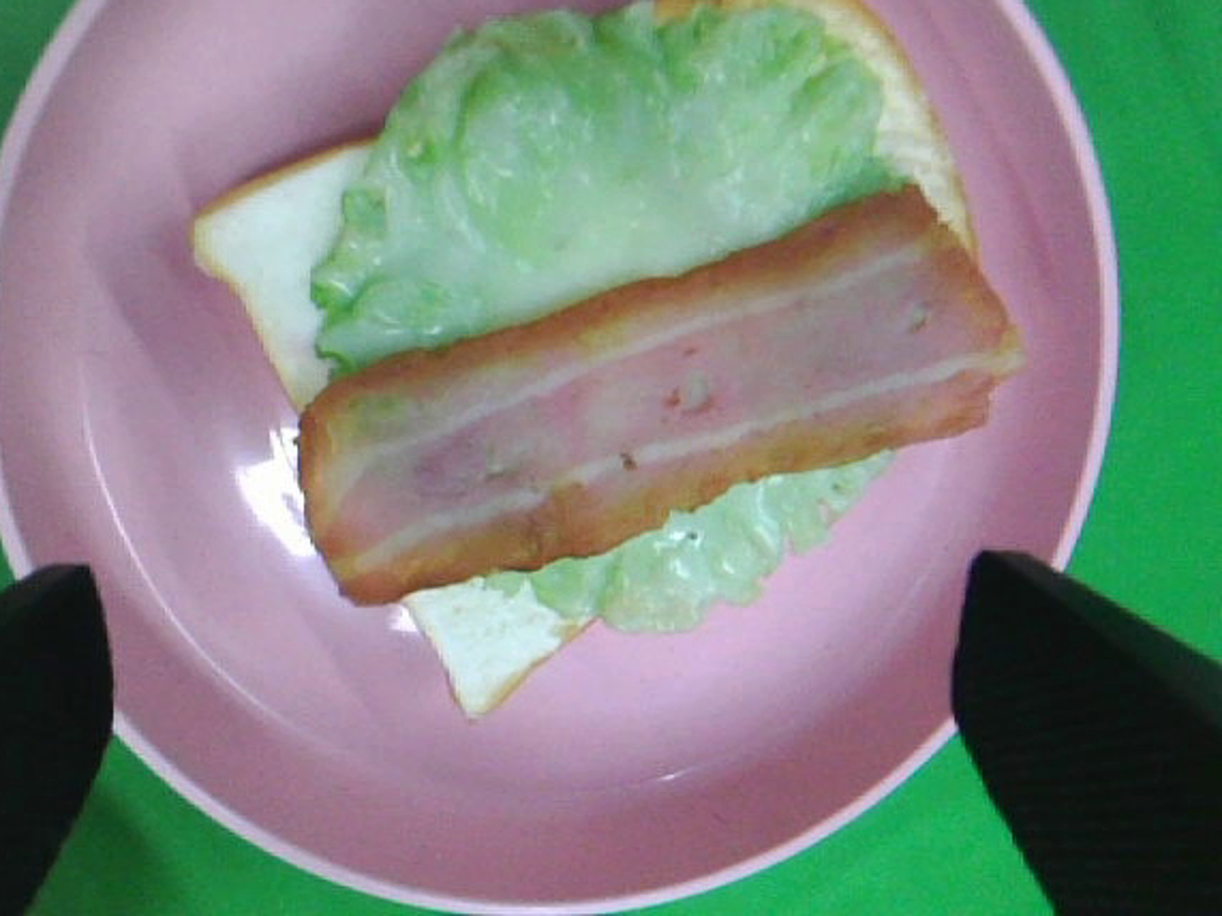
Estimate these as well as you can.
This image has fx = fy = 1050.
Estimate depth: the reddish bacon strip near (544, 439). Tell me briefly.
Maybe 192mm.
So how long's the reddish bacon strip near (544, 439)? Tell me briefly.
Somewhere around 132mm.
I'm about to grab the reddish bacon strip near (544, 439). How wide is it? Tell me briefly.
It measures about 43mm.
